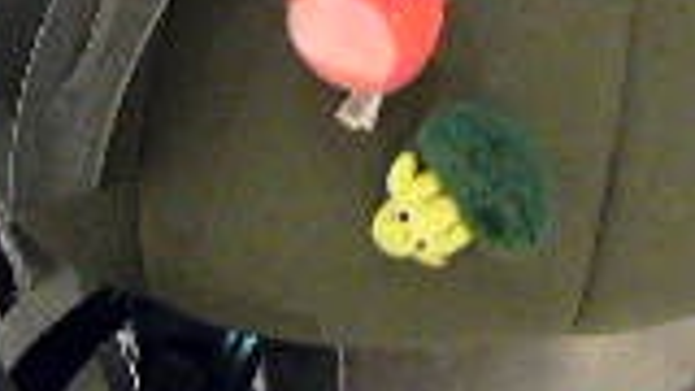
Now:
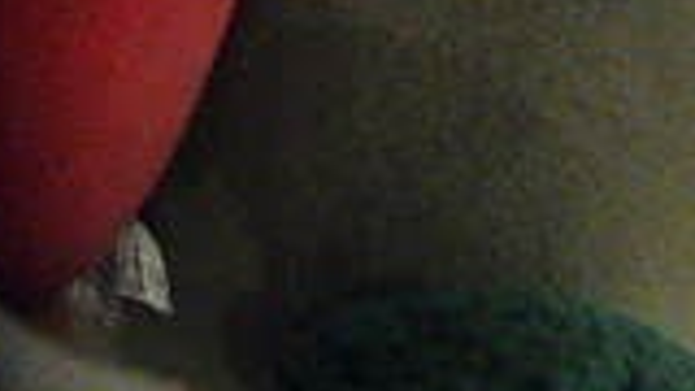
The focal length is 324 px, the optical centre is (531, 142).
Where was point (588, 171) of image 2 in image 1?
[492, 104]
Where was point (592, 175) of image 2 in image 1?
[494, 106]
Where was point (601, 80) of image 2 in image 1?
[494, 76]
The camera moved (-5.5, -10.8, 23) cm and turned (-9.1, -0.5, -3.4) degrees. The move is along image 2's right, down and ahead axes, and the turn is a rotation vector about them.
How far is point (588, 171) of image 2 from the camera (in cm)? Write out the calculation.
Match in image 1: (492, 104)
Lens distortion: small
With the camera's turn undone = (492, 104) rotated by (9.1, 0.5, 3.4) degrees = (498, 48)
Disparity in y = 48 - 171 = -123 px
Pixels from centre = 48 - 142 = -94 px
Depth = (focal length * move down - pixels from centre * move ahead) / disparity = (324 * (-10.8) - (-94) * 23) / (-123) = (-3499.2 - (-2162)) / (-123) = -1337.2 / (-123) = 10.9 cm
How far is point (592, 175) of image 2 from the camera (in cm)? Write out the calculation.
Match in image 1: (494, 106)
Lens distortion: small
With the camera's turn undone = (494, 106) rotated by (9.1, 0.5, 3.4) degrees = (500, 50)
Disparity in y = 50 - 175 = -125 px
Pixels from centre = 50 - 142 = -92 px
Depth = (focal length * move down - pixels from centre * move ahead) / disparity = (324 * (-10.8) - (-92) * 23) / (-125) = (-3499.2 - (-2116)) / (-125) = -1383.2 / (-125) = 11.1 cm
